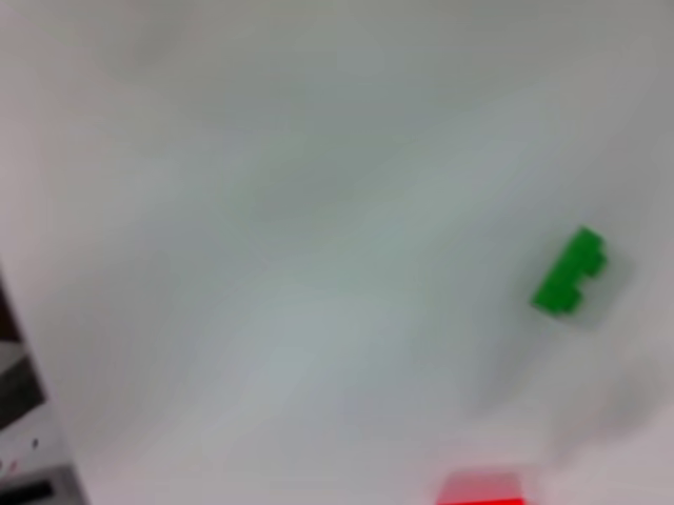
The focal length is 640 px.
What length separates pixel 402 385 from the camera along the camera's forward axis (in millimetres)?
239

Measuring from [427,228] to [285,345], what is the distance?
72mm

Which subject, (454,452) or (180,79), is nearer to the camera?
(454,452)

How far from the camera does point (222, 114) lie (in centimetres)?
27.6

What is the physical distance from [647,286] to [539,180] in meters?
0.05

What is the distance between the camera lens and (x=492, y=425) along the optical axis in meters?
0.23

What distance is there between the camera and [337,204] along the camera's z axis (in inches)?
10.15

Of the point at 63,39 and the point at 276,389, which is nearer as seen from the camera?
the point at 276,389

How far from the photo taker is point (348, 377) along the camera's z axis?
244 mm

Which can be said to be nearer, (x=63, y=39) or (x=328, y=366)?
(x=328, y=366)

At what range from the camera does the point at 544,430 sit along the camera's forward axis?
0.23 metres

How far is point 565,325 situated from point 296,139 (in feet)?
0.42

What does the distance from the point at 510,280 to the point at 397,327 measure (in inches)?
1.80

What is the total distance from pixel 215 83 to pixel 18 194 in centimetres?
10.4

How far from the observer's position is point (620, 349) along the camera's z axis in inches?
8.89

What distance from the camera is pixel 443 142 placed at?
0.830 feet

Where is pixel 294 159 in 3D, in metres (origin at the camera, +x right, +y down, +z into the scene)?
(-0.021, -0.040, 0.265)

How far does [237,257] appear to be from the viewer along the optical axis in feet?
0.86

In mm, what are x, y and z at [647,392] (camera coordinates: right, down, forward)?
(105, 48, 222)

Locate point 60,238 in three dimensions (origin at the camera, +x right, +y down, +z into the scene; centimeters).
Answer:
(-12.4, -0.7, 28.3)

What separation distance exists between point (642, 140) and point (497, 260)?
6.9 centimetres
